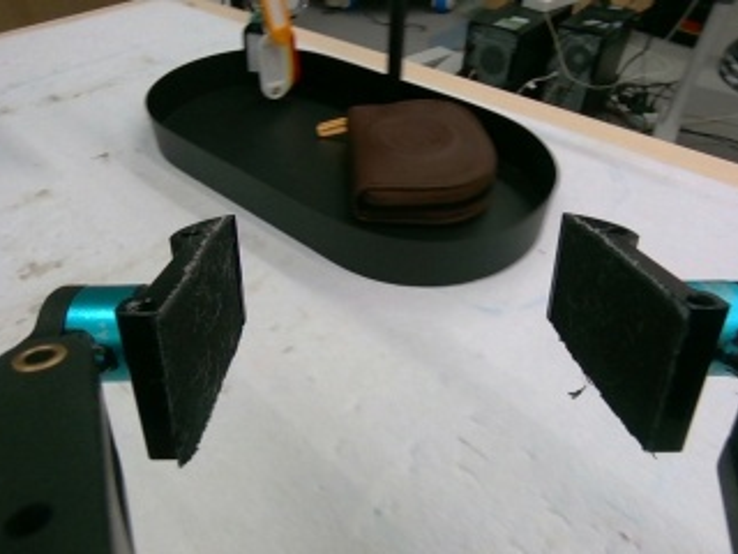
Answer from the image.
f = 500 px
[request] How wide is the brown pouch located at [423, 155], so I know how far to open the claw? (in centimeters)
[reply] Around 8 centimeters across.
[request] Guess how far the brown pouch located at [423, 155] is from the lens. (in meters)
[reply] 0.29 meters, roughly.
